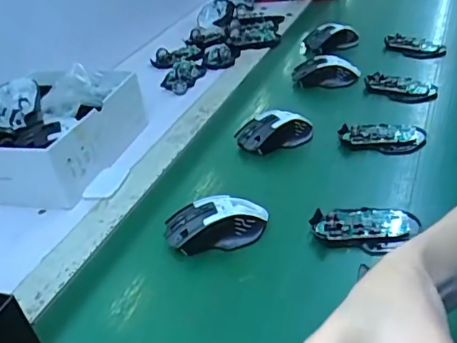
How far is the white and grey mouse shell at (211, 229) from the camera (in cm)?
58.9
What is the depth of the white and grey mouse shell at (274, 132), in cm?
74.7
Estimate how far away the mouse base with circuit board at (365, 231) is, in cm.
57.0
